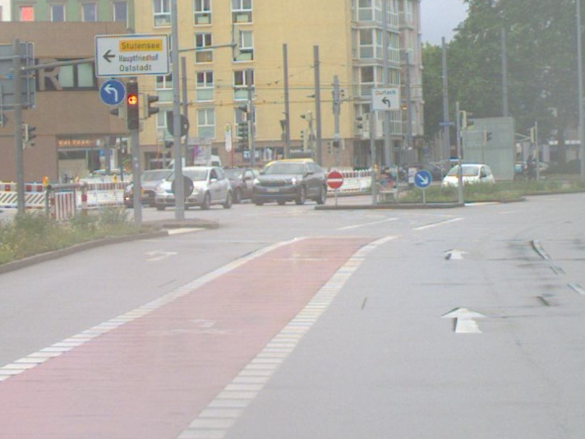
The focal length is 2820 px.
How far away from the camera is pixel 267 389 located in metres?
19.6

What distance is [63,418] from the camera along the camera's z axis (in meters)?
17.3

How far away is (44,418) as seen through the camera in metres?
17.4

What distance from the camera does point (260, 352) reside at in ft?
77.3

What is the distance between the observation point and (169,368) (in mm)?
21442

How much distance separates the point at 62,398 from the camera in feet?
61.5

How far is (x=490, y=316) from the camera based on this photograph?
29089mm
